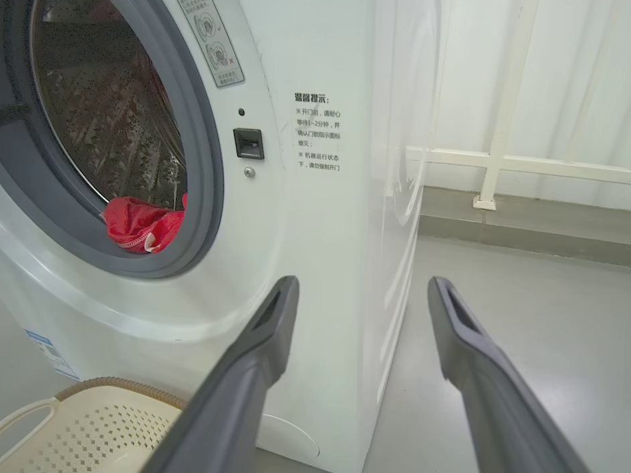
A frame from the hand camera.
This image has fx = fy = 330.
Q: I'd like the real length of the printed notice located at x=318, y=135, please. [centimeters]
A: roughly 4.8 centimeters
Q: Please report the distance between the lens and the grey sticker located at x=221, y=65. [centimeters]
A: roughly 22.5 centimeters
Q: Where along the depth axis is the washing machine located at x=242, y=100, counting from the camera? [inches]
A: roughly 9.2 inches
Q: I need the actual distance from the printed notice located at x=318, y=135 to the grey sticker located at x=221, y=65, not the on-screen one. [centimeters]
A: roughly 9.1 centimeters
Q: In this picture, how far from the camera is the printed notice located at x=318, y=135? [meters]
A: roughly 0.210 meters
